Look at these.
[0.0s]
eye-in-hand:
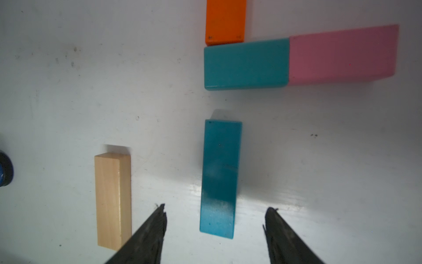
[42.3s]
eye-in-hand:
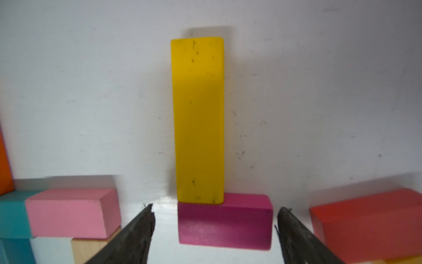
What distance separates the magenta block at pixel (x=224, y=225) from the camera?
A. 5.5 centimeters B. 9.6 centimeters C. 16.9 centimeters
B. 9.6 centimeters
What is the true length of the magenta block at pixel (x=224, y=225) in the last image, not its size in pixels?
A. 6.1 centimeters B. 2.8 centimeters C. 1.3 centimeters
A. 6.1 centimeters
